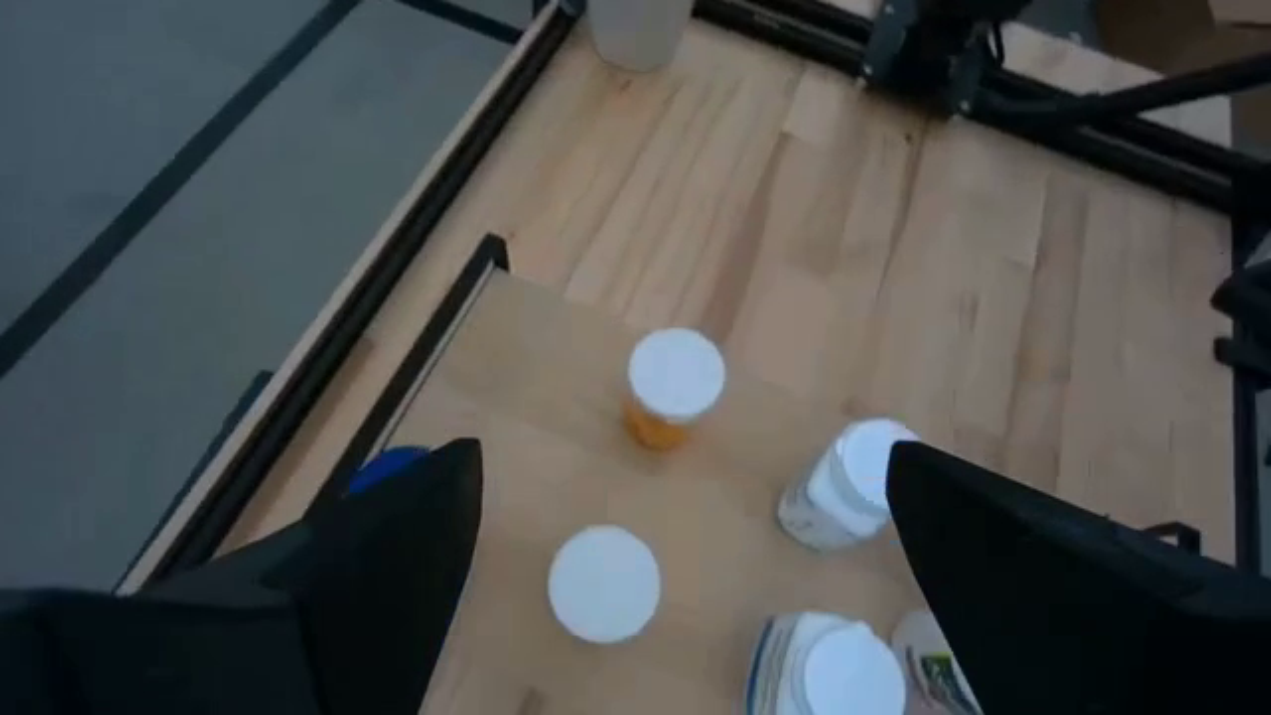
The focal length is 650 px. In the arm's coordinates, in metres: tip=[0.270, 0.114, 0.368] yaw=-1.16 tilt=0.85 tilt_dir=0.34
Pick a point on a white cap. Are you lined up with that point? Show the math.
White cap: at (678, 360)
Spot straight below the gripper: (635, 611)
Error right in the picture ~ 0.020 m
Error up in the picture ~ 0.112 m
Picture right, in the arm's axes = (cos(yaw), sin(yaw)) = (cos(-1.16), sin(-1.16)) = (0.399, -0.917)
Picture up, in the arm's axes = (-sin(yaw), cos(yaw)) = (0.917, 0.399)
Move = error right * picture right + error up * picture up = 0.020 * (0.399, -0.917) + 0.112 * (0.917, 0.399) = (0.111, 0.026) m
Goal = tip + move = (0.270, 0.114) + (0.111, 0.026) = (0.381, 0.140) m
Distance to move = sqrt(0.111**2 + 0.026**2) = 0.114 m
Lined up (within 0.02 m)? 0.114 >= 0.02, so no
